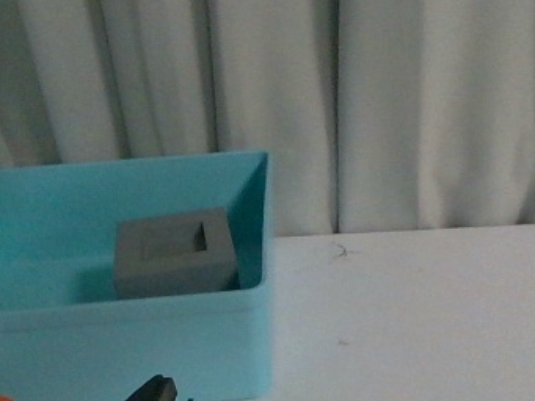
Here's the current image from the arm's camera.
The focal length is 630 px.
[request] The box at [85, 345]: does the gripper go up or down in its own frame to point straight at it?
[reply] Down
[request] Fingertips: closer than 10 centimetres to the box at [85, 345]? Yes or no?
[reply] No
